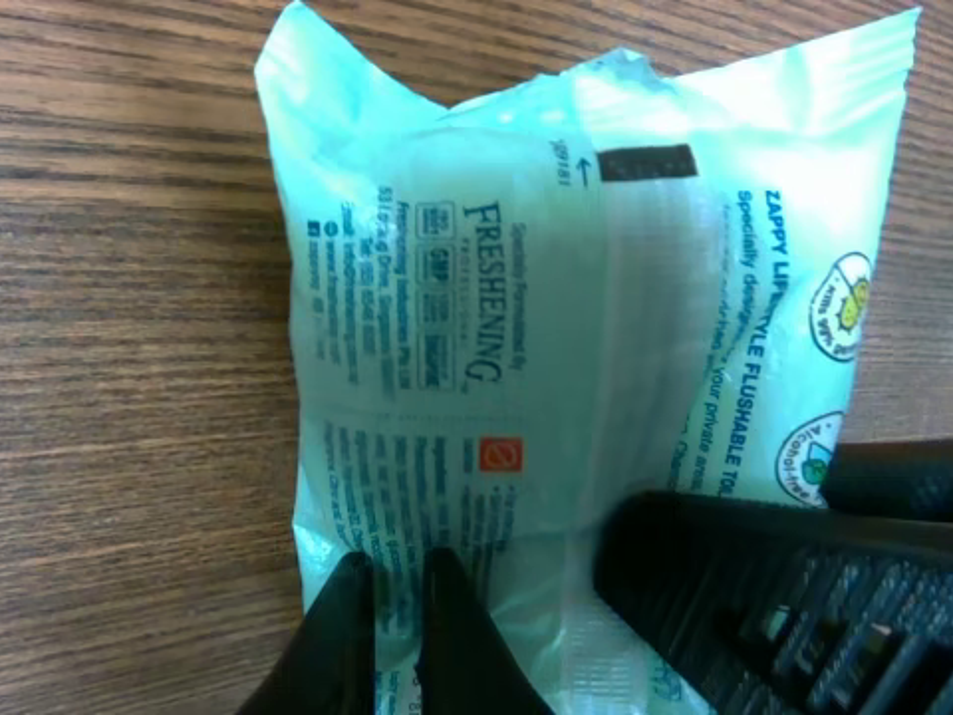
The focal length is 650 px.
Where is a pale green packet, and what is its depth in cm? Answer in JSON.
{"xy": [517, 237], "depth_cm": 7.2}
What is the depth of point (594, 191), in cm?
7.2
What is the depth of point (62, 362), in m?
0.082
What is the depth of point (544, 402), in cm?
7.9
